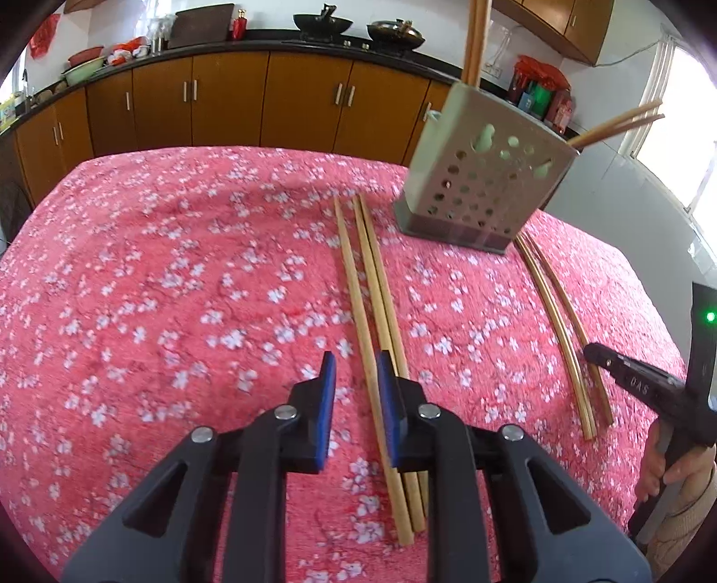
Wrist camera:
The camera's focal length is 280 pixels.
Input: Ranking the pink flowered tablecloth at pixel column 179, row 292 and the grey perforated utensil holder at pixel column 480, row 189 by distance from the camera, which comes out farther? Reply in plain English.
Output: The grey perforated utensil holder lies farther out.
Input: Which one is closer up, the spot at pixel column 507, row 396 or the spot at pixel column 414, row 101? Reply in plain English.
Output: The spot at pixel column 507, row 396 is closer.
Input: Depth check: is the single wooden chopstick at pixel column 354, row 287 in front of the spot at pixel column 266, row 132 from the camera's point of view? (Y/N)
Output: Y
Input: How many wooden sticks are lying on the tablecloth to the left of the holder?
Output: Three sticks
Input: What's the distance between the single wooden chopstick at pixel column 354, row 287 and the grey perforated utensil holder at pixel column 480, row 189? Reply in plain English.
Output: It comes to 13.9 centimeters.
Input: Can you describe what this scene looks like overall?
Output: This is a kitchen seen through a wide-angle lens, with a table in front covered by a flowery pinkish-red cloth. Thin wooden sticks lie on the table beside a holder with holes in it, which has more sticks in it. Behind the table are brown cabinets under a dark counter with cookware on it, and a hand holds another black gripper at the right.
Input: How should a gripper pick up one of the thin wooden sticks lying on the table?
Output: Close the jaws gently across its narrow width near the middle, so that it stays balanced and the neighbouring sticks aren't disturbed.
